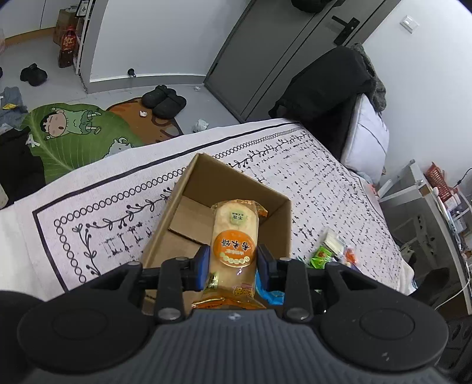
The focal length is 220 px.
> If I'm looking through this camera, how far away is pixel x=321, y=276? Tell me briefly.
0.092 m or so.
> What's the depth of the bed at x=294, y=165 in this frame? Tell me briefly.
Depth: 0.557 m.
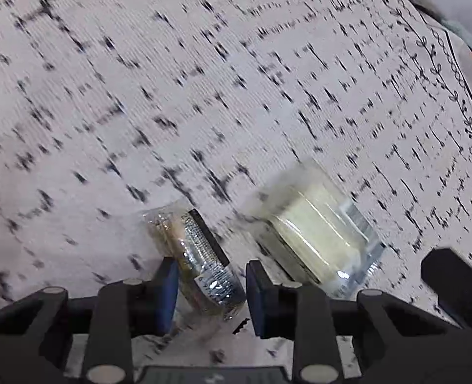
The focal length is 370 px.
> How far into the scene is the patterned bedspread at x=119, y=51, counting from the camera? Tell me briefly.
0.190 m or so.
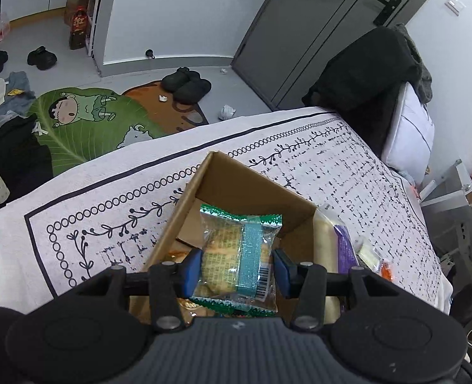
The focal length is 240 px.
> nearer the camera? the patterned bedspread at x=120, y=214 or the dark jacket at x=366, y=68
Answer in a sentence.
I'd say the patterned bedspread.
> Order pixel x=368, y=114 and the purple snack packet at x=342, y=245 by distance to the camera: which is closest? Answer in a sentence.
That's the purple snack packet at x=342, y=245.
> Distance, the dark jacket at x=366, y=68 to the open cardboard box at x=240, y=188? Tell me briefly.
Approximately 0.563 m.
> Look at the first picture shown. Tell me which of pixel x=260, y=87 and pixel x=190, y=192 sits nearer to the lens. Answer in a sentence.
Pixel x=190, y=192 is closer to the camera.
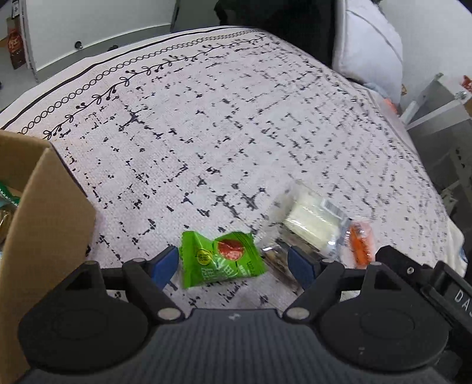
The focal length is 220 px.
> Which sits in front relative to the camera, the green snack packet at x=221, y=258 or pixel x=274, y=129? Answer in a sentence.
The green snack packet at x=221, y=258 is nearer.
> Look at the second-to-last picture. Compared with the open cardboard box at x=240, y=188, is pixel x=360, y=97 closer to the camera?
No
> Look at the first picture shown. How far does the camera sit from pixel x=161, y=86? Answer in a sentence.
The depth is 1.136 m.
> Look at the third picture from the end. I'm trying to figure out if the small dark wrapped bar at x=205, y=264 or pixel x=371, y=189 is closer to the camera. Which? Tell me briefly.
Going with the small dark wrapped bar at x=205, y=264.
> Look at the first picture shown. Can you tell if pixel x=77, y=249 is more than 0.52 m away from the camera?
No
